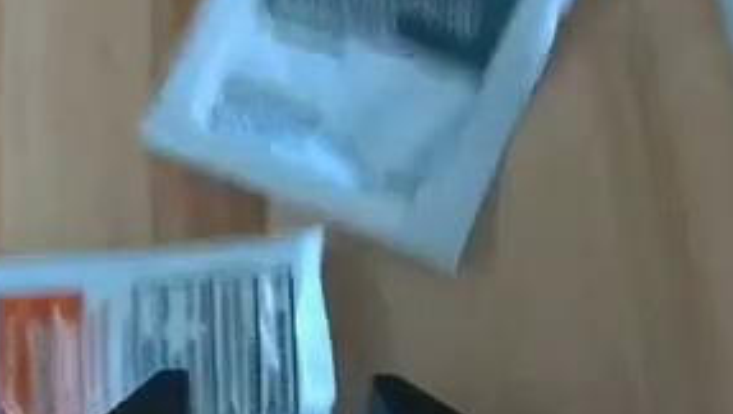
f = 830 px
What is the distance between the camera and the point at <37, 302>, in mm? Somewhere near 127 millimetres.
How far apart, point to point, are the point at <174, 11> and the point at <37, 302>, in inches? That's roughly 2.2 inches.
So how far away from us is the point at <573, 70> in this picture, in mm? The depth is 136 millimetres.
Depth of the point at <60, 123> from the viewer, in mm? Depth: 138 millimetres.
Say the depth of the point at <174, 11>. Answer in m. That's 0.141 metres.
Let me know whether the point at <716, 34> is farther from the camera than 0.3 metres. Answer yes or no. No.
